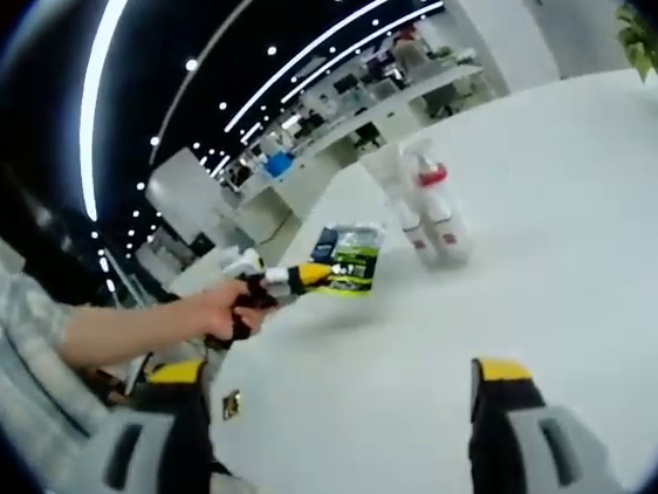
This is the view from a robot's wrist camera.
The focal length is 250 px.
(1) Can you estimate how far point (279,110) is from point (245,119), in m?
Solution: 0.811 m or so.
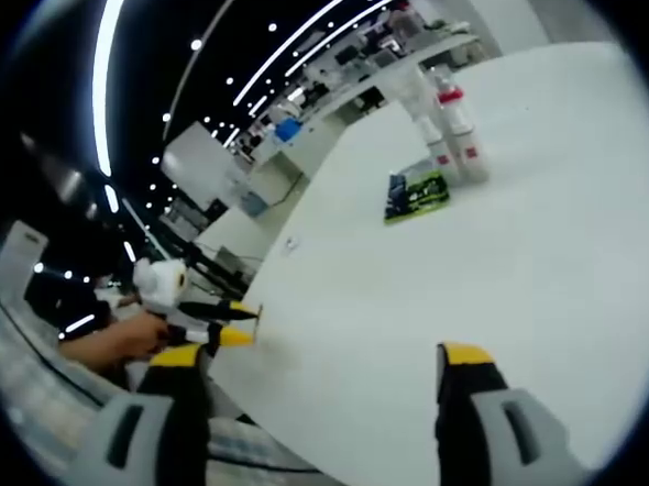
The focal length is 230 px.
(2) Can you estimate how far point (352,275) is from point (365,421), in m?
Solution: 0.209 m or so.
